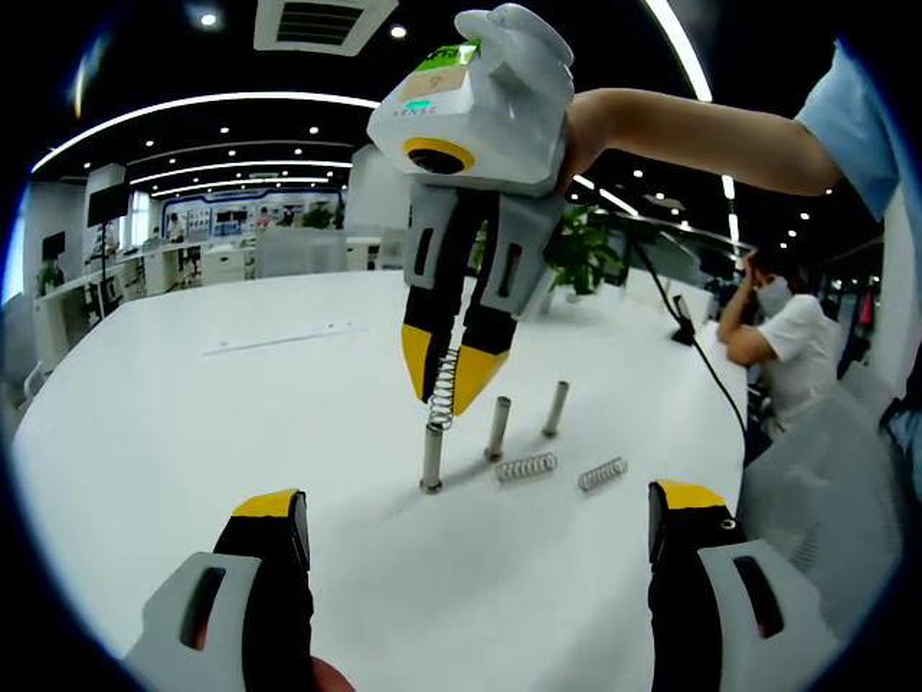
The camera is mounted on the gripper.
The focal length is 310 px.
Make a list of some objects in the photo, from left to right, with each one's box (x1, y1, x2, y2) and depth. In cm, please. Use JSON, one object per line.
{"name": "green potted plant", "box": [301, 203, 334, 229], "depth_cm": 248.7}
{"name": "grey chair", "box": [375, 228, 406, 271], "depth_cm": 284.7}
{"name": "metal post", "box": [419, 424, 442, 494], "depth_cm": 20.8}
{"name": "metal post", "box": [484, 396, 511, 461], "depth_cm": 23.8}
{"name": "metal post", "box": [542, 381, 569, 438], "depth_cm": 29.6}
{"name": "green potted plant", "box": [545, 205, 622, 296], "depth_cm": 64.6}
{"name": "black monitor", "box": [699, 248, 735, 280], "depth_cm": 384.5}

